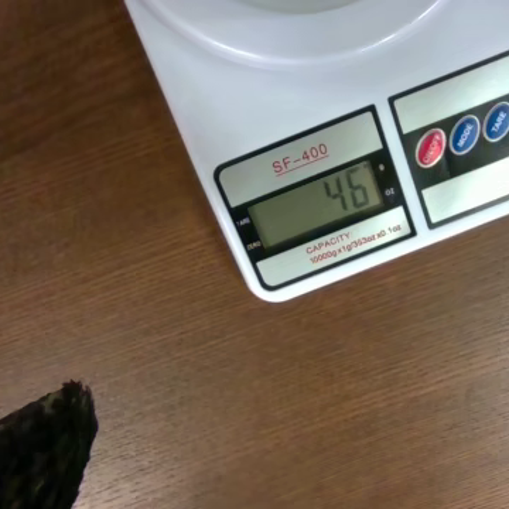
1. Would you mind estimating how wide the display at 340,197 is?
1.8 cm.
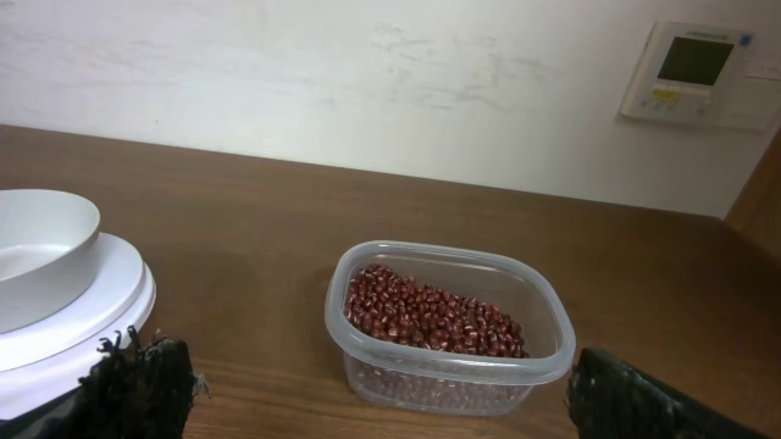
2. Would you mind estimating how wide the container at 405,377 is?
15.1 cm.
